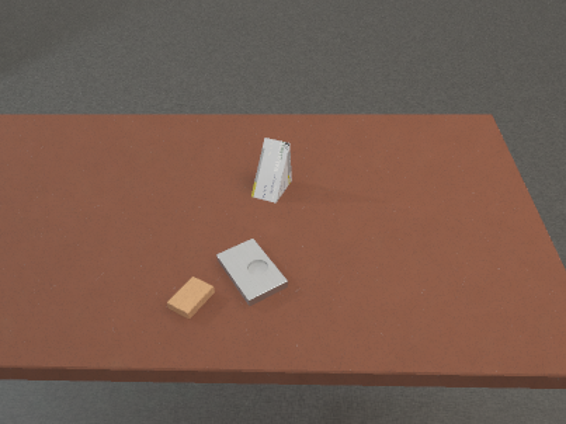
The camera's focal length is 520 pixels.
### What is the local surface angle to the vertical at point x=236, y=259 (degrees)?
90°

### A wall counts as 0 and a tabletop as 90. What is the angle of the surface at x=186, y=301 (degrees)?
89°

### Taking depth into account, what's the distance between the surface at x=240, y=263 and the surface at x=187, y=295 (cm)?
8.7 cm

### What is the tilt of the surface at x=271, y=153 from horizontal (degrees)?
51°

